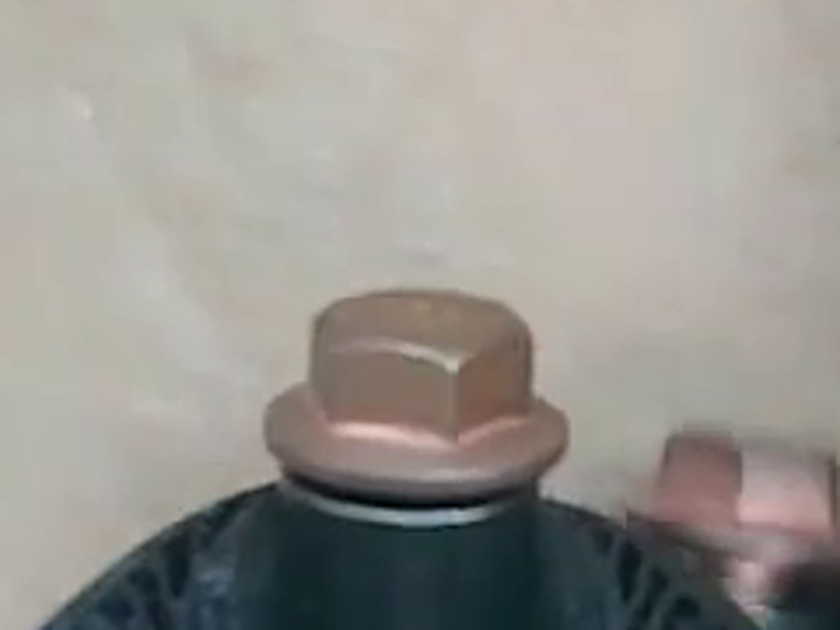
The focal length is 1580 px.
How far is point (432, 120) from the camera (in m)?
0.163
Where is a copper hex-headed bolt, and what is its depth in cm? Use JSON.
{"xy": [411, 407], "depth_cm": 11.0}
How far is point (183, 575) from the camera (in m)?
0.114
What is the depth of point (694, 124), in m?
0.160
